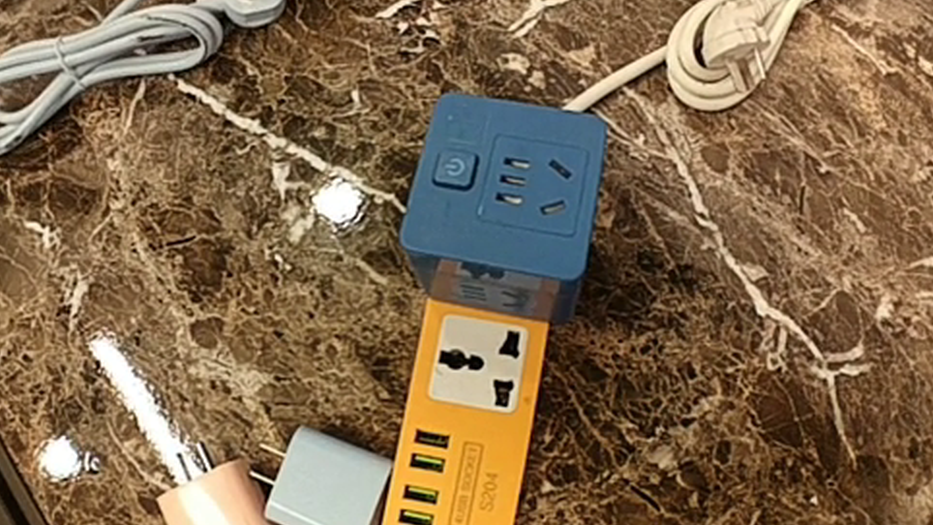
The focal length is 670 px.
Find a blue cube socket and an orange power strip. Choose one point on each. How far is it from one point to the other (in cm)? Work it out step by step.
Blue cube socket: at (500, 223), depth ≈ 20.4 cm
Orange power strip: at (451, 504), depth ≈ 23.9 cm
Difference in the image plane ≈ 10.2 cm
Depth difference = 23.9 - 20.4 = 3.5 cm
Total distance = sqrt(difference in the image plane^2 + depth difference^2) = sqrt(10.2^2 + 3.5^2) = 10.8 cm
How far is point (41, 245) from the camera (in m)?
0.321
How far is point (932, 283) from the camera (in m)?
0.272
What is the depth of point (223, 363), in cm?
29.4
